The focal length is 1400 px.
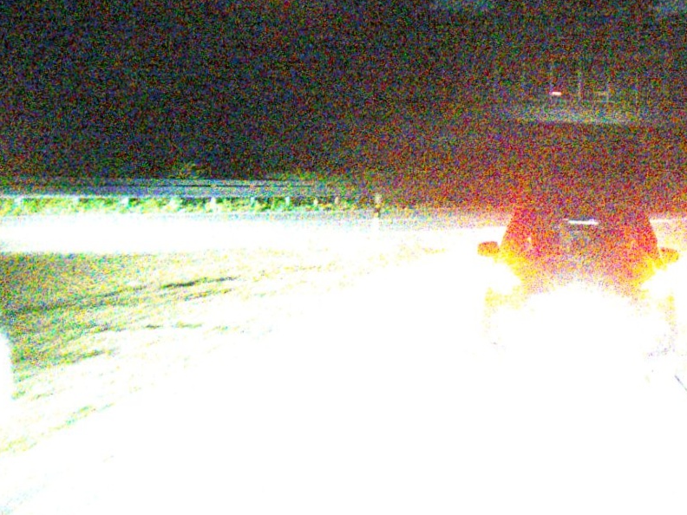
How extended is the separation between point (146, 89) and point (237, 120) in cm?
1042

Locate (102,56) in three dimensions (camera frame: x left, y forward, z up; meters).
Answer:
(10.11, 61.42, 8.15)

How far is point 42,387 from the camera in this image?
10096 millimetres

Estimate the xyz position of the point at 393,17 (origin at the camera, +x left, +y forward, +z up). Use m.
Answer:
(-2.78, 78.80, 12.87)

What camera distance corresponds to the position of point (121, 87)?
62351 mm

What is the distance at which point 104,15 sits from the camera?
66761 mm

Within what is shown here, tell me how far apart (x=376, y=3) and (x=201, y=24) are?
37.6ft

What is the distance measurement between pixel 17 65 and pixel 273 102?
1732cm

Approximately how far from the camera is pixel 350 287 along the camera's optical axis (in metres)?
19.1

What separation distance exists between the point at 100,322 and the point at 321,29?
202ft

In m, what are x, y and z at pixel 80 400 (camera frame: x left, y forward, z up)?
(1.69, 9.51, -0.89)

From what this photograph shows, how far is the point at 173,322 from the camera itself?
1500 cm

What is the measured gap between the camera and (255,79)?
7613cm

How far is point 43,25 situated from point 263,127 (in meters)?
19.5

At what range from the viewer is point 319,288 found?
19255 millimetres

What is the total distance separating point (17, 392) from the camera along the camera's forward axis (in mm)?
9910

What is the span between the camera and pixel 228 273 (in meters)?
22.5

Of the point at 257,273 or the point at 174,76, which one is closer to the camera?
the point at 257,273

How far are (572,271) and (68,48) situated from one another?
2189 inches
